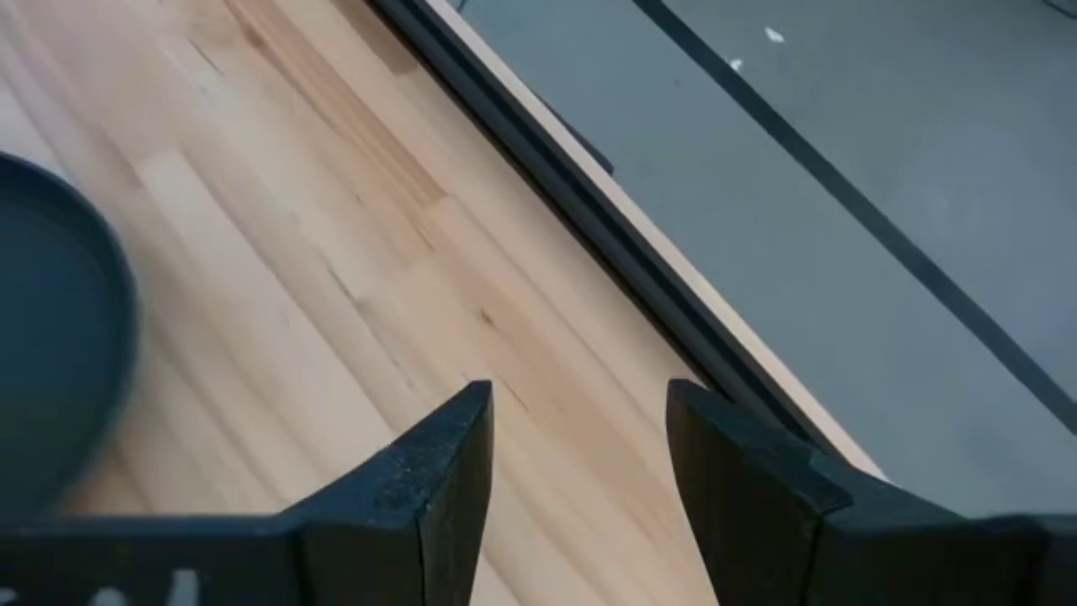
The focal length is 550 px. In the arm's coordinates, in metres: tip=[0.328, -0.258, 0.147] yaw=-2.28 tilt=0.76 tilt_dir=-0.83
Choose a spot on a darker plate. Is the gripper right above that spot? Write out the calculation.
Darker plate: at (69, 325)
Where the gripper would land: (520, 472)
Offset right in the image: about -0.200 m
Offset up in the image: about 0.056 m
Image right, in the arm's axes = (cos(yaw), sin(yaw)) = (cos(-2.28), sin(-2.28)) = (-0.651, -0.759)
Image up, in the arm's axes = (-sin(yaw), cos(yaw)) = (0.759, -0.651)
Move = offset right * image right + offset up * image up = -0.200 * (-0.651, -0.759) + 0.056 * (0.759, -0.651) = (0.173, 0.115) m
Target = tip + move = (0.328, -0.258) + (0.173, 0.115) = (0.501, -0.143) m
Length of the move = sqrt(0.173^2 + 0.115^2) = 0.208 m
Lined up (within 0.02 m)? 0.208 >= 0.02, so no
